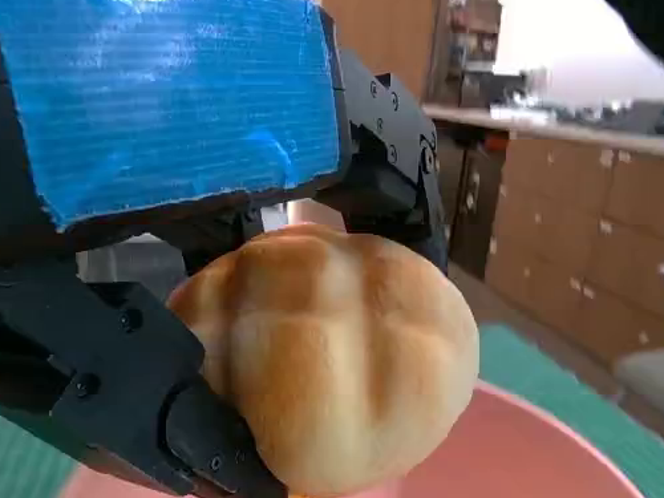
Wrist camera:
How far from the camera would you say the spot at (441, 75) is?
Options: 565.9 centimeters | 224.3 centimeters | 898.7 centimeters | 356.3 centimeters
356.3 centimeters

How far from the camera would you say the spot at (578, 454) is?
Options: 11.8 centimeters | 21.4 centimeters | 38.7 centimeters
21.4 centimeters

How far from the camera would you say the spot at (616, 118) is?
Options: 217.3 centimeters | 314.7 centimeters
217.3 centimeters

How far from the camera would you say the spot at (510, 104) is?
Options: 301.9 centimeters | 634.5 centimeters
301.9 centimeters

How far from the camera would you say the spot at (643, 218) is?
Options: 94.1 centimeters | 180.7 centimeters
180.7 centimeters

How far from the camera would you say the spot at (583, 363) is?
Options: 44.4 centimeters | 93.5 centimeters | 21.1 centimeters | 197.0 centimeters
197.0 centimeters

